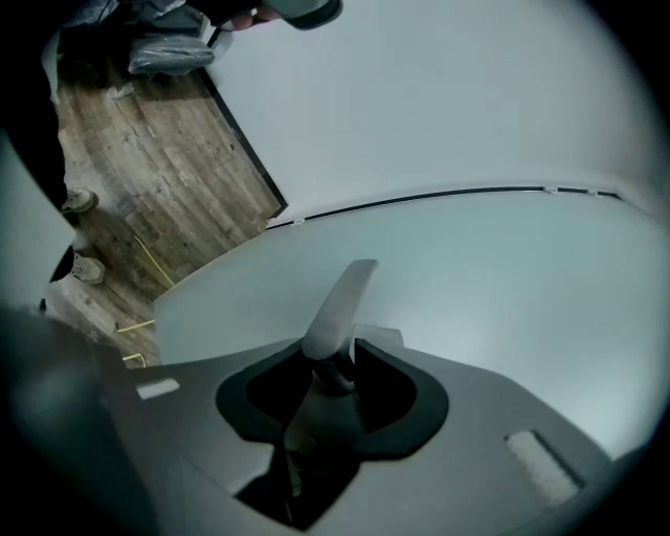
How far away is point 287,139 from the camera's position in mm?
734

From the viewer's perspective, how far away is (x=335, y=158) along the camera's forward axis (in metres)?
0.720

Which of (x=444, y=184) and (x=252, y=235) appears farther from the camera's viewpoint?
(x=252, y=235)

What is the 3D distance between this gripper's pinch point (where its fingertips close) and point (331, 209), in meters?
0.784

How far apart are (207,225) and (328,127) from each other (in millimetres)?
815

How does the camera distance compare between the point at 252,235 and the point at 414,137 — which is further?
the point at 252,235

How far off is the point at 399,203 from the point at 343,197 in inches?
12.58

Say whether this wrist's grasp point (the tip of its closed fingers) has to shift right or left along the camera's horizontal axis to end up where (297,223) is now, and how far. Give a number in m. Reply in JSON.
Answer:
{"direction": "left", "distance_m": 0.210}

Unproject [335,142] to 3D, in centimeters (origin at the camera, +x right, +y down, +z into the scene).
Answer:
(-0.3, -60.1, 66.3)

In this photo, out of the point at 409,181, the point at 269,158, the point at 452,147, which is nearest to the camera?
the point at 452,147

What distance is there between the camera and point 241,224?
2.963 ft

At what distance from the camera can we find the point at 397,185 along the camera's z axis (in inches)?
26.99

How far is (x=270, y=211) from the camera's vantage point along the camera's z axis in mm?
1092

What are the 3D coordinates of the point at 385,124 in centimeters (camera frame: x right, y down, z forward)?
(21.2, -60.4, 52.6)

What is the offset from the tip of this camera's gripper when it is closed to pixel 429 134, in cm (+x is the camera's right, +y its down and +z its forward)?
(38.8, -58.7, 37.2)

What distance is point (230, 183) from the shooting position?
81.5 cm

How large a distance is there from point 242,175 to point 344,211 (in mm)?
745

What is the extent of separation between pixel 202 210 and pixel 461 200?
1235 millimetres

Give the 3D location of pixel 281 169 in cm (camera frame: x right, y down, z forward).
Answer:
(-35.4, -62.1, 89.8)

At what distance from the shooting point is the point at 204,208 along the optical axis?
0.700 metres

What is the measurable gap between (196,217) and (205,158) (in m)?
0.360

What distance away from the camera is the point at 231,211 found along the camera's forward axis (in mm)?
841

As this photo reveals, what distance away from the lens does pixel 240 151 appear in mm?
832

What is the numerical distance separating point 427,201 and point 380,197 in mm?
214

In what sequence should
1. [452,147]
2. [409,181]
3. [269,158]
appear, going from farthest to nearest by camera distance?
1. [269,158]
2. [409,181]
3. [452,147]

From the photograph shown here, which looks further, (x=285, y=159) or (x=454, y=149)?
(x=285, y=159)
